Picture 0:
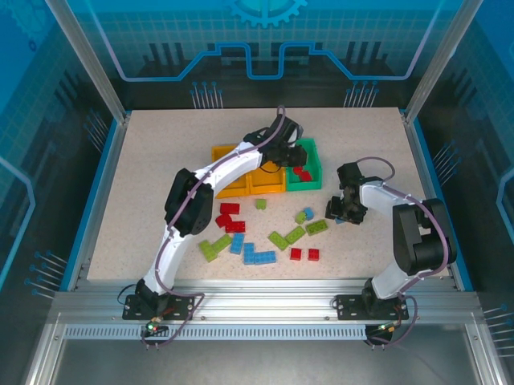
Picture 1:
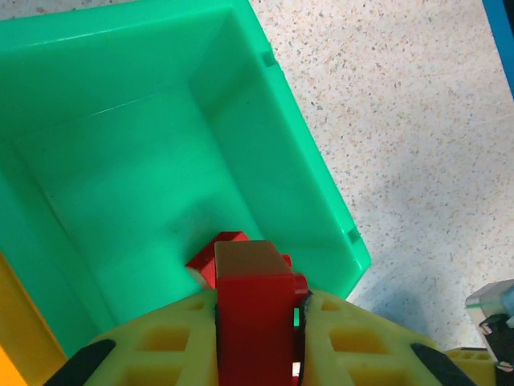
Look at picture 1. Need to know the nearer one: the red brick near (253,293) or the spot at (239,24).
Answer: That would be the red brick near (253,293).
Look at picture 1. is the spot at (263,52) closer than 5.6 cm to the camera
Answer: no
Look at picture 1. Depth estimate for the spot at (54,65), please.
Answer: Roughly 10.8 cm.
